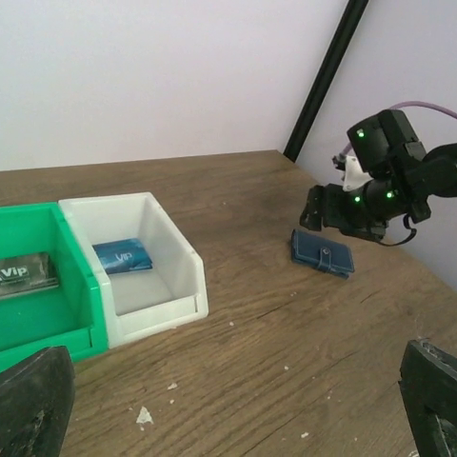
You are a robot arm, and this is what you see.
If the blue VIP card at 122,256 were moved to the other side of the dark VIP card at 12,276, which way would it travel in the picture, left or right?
left
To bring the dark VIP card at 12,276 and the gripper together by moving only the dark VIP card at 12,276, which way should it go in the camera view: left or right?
right
